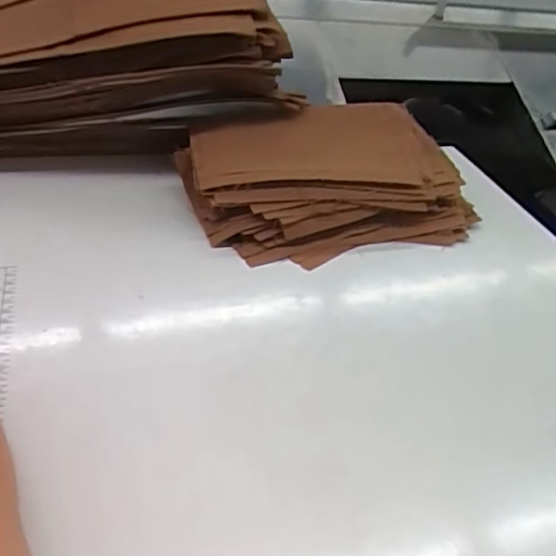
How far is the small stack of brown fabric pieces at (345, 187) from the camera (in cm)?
50.9
